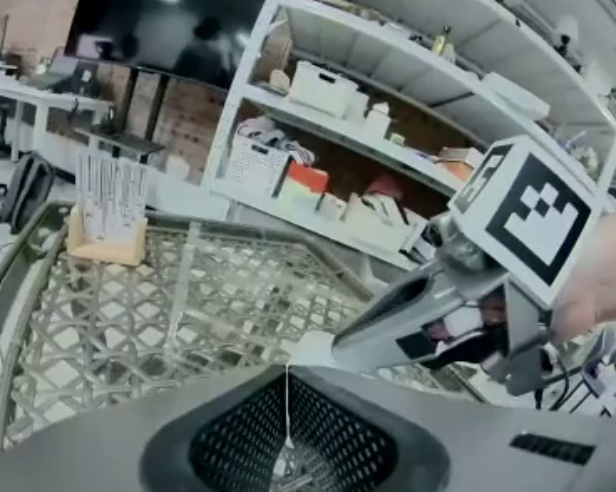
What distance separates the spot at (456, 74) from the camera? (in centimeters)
85.2 cm

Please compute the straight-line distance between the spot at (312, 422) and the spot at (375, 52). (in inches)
54.0 in

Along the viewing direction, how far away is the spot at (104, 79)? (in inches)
53.5 in

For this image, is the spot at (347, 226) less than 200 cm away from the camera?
yes

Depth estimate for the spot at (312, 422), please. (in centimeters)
8.7 cm

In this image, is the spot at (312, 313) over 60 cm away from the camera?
no

